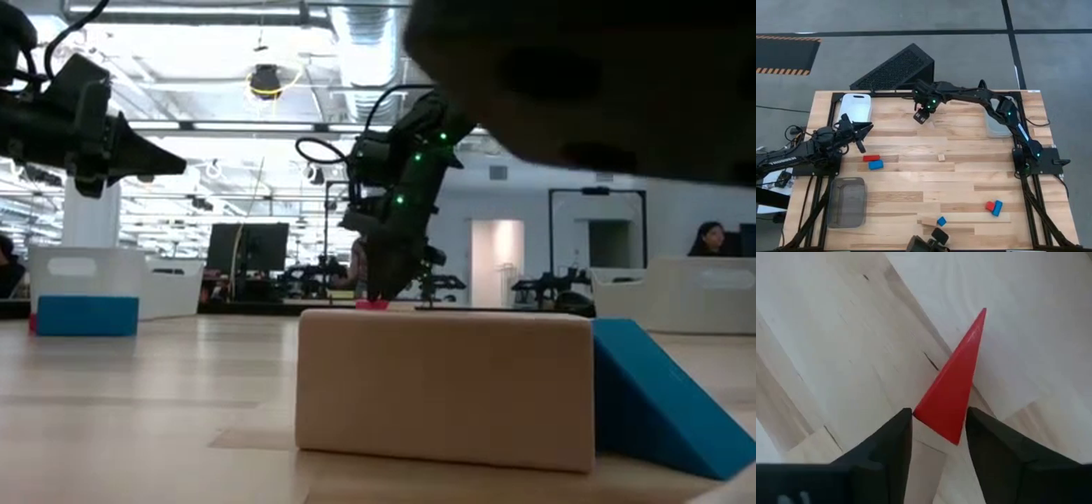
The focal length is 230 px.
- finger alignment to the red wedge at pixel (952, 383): 0.4cm to the right; 2.0cm up
